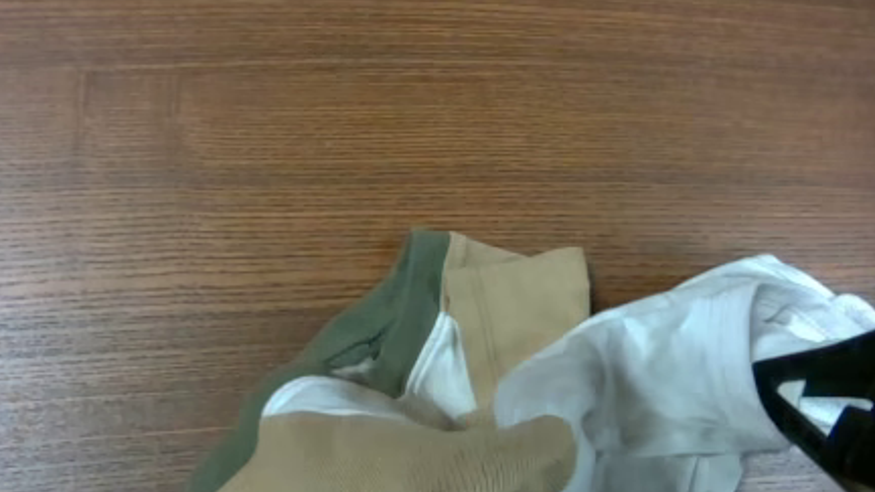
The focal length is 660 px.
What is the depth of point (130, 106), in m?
0.268
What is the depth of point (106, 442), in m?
0.243
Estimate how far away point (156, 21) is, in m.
0.277
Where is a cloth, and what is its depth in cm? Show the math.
Pixel: (643, 377)
Opposite edges: (574, 330), (735, 490)
Size in the image = sqrt((735 - 574)**2 + (490 - 330)**2) = 227 px
Real size ~ 9.6 cm
Depth = focal length * real size / size in the image = 660 * 9.6 / 227 = 27.9 cm
